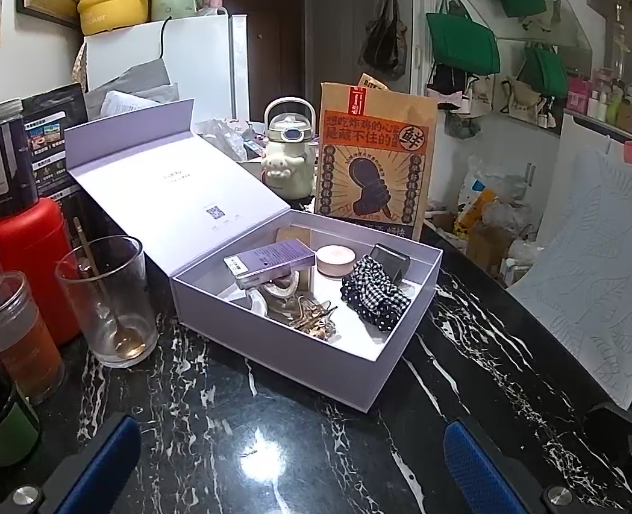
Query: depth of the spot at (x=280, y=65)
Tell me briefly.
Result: Looks like 3612 mm.
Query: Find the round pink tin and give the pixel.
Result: (x=334, y=259)
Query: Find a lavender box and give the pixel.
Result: (x=291, y=348)
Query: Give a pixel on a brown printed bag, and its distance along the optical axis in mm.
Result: (x=373, y=167), 478 mm
